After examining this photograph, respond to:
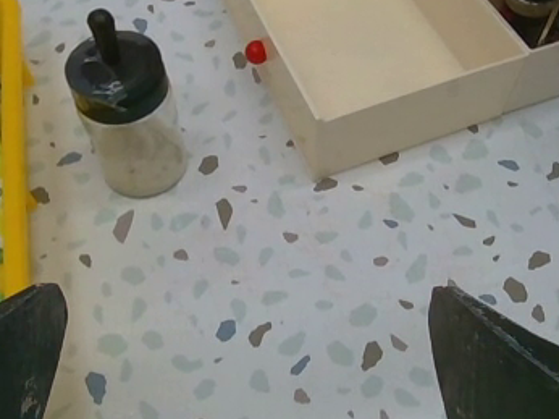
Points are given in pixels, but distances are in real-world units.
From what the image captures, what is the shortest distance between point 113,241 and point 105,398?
11.2 cm

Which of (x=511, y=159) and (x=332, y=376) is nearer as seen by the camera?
(x=332, y=376)

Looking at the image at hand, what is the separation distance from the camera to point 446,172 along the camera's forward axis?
0.482m

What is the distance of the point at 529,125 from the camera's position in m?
0.505

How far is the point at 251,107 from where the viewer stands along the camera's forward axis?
519 millimetres

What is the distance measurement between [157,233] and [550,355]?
1.251ft

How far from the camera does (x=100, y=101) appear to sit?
0.383 meters

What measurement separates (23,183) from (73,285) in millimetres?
78

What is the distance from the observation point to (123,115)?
0.393m

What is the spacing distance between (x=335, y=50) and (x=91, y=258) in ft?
0.879

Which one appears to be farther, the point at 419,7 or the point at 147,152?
the point at 419,7

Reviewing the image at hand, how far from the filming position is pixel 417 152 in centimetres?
49.2

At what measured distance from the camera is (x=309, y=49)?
1.790 ft

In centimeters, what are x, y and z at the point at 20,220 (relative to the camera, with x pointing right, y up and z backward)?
(-16.3, -0.7, -39.5)

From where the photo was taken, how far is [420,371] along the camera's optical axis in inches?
15.82

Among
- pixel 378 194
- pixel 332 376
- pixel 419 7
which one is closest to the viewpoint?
pixel 332 376

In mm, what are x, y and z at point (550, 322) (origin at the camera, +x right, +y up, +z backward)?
(180, -75, -418)

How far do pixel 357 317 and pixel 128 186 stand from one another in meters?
0.189

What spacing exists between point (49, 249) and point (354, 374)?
232 millimetres

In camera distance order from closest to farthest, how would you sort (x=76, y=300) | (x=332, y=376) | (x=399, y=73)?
(x=332, y=376) → (x=76, y=300) → (x=399, y=73)

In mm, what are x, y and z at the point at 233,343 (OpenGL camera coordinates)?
(-30, -87, -414)

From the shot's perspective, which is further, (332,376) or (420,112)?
(420,112)

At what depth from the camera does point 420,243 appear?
451 mm
